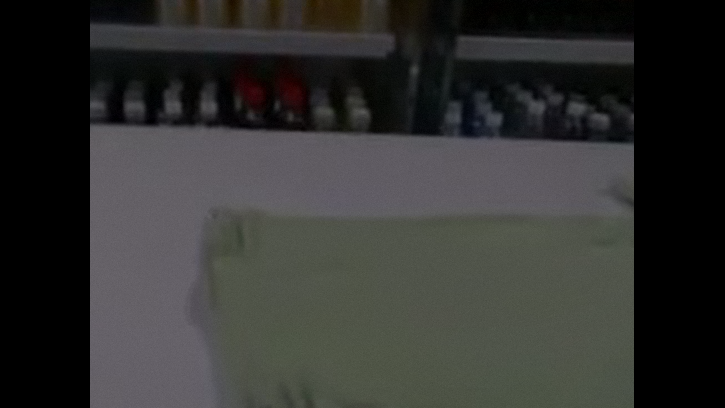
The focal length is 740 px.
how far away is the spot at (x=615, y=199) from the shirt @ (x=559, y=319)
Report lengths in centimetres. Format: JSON {"estimate_cm": 20.3}
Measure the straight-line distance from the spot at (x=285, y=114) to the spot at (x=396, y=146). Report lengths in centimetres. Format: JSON {"estimate_cm": 76.0}
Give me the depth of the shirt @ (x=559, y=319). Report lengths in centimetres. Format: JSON {"estimate_cm": 45.8}
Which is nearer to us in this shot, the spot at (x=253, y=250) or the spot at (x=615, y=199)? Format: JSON {"estimate": "spot at (x=253, y=250)"}
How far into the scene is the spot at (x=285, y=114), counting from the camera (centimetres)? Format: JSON {"estimate_cm": 140.2}
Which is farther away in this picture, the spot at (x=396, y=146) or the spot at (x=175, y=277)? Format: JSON {"estimate": "spot at (x=396, y=146)"}
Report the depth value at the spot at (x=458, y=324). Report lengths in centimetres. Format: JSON {"estimate_cm": 44.0}
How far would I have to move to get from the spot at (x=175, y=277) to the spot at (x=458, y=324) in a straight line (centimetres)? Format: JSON {"estimate_cm": 17.3}
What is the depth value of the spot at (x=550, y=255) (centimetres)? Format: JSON {"estimate_cm": 52.8}
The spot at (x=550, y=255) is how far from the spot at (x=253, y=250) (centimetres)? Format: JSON {"estimate_cm": 20.6}
